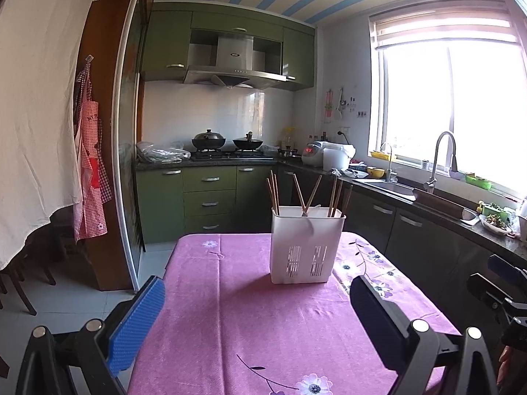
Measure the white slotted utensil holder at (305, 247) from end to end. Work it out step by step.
True size ≈ 16.3 cm
Edge pixels: (305, 282), (308, 208)
Size in the image = √((308 - 305)² + (282 - 208)²) = 74 px
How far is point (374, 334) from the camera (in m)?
0.08
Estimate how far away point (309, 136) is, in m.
2.19
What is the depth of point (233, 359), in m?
0.28
